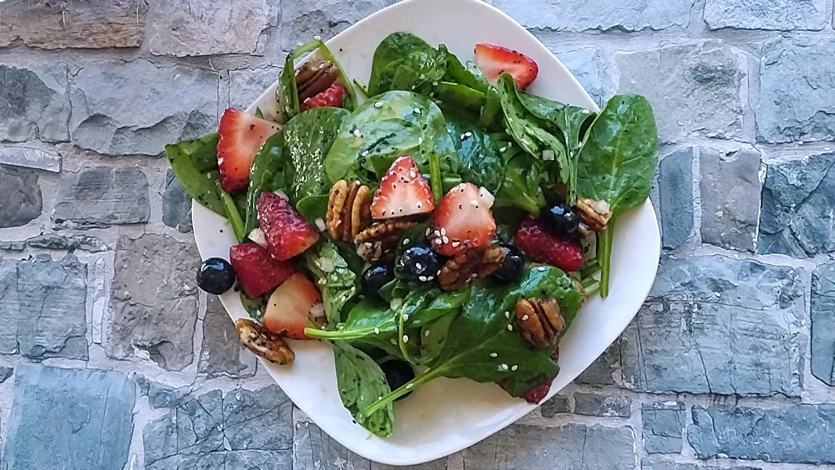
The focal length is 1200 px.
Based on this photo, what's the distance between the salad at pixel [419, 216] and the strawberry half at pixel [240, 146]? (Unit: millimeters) 112
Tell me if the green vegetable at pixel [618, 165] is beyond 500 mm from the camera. Yep.
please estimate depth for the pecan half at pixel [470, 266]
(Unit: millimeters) 590
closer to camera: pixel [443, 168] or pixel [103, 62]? pixel [443, 168]
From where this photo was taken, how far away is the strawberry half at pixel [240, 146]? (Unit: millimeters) 641
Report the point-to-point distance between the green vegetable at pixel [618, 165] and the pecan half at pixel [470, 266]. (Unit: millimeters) 97
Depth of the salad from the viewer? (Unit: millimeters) 598
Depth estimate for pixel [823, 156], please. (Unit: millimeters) 642
